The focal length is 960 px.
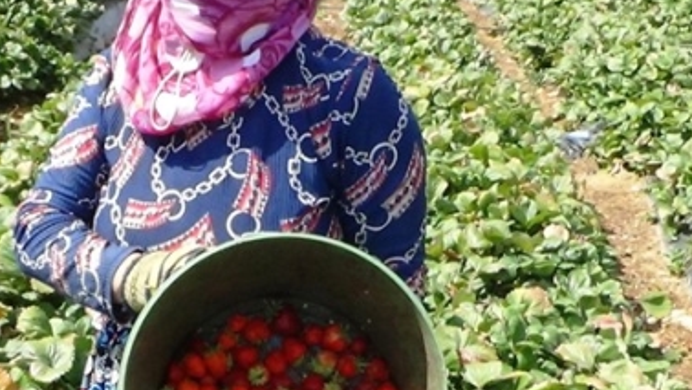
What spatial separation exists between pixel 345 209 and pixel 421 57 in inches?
288

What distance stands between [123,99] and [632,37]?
8344 mm

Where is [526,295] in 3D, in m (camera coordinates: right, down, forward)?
(0.77, 0.44, 4.20)

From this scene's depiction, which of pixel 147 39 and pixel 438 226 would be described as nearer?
pixel 147 39

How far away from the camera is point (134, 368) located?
4.60 ft

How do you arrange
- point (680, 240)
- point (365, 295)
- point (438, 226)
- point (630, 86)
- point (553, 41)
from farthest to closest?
point (553, 41) > point (630, 86) > point (680, 240) > point (438, 226) > point (365, 295)

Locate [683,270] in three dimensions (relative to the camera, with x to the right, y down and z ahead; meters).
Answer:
(1.98, 0.45, 5.82)

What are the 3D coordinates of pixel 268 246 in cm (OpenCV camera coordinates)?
(-12, 8, 145)

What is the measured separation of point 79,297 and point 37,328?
203 cm

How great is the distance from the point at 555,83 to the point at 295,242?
27.4ft

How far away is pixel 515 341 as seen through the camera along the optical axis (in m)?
3.77

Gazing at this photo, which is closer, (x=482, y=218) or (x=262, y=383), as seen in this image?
(x=262, y=383)

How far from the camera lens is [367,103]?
1.66m

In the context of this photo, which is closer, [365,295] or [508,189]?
[365,295]

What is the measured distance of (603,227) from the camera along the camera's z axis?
6377 mm

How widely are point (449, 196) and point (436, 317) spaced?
4.92ft

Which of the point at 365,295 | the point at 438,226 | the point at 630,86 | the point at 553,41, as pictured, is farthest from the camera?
the point at 553,41

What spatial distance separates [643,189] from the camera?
6940 mm

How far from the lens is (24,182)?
517cm

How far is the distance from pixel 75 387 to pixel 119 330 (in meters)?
1.81

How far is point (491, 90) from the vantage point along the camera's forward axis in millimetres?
7586

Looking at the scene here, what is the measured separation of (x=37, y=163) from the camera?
5.41 m

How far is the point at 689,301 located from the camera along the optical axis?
562 cm
